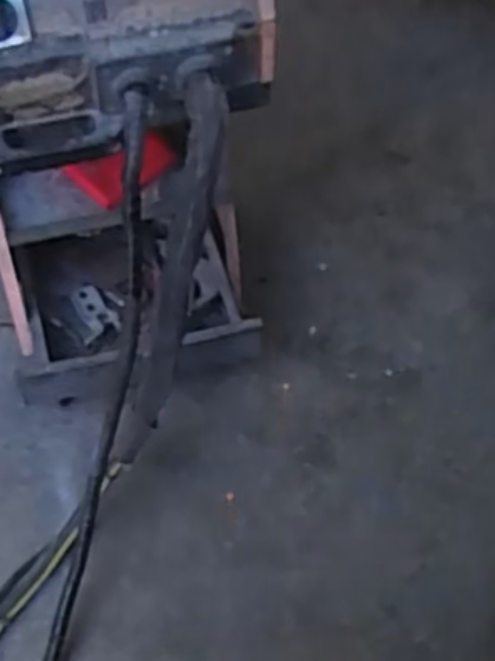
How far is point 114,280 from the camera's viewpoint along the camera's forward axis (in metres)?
1.51

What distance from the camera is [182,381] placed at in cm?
151.6

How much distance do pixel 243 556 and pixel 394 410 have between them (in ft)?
1.19

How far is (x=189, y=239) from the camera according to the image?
3.649 ft

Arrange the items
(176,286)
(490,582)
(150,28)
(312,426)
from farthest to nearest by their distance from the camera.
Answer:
1. (312,426)
2. (490,582)
3. (176,286)
4. (150,28)

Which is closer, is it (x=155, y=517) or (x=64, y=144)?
(x=64, y=144)

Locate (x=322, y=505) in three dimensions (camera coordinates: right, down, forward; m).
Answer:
(0.118, 0.276, 1.428)

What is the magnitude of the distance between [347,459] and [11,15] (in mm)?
852

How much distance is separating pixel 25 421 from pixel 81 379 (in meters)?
0.21

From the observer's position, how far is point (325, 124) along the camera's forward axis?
1873mm

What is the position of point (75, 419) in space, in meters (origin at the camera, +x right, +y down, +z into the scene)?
(-0.286, 0.149, 1.513)

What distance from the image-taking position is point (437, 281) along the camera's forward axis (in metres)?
1.68

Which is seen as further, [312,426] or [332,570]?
[312,426]

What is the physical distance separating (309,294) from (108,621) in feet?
2.20

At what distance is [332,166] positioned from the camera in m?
1.83

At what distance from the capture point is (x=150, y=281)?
1522mm

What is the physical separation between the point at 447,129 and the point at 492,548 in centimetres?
89.9

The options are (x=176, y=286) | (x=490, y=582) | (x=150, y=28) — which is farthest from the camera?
(x=490, y=582)

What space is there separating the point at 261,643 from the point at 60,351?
0.56 metres

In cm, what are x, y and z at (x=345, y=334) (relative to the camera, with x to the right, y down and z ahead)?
(17.1, 1.0, 161.0)

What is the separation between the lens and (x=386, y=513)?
142.9cm

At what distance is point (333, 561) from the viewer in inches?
54.19

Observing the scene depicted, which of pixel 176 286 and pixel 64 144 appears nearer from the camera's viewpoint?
pixel 64 144
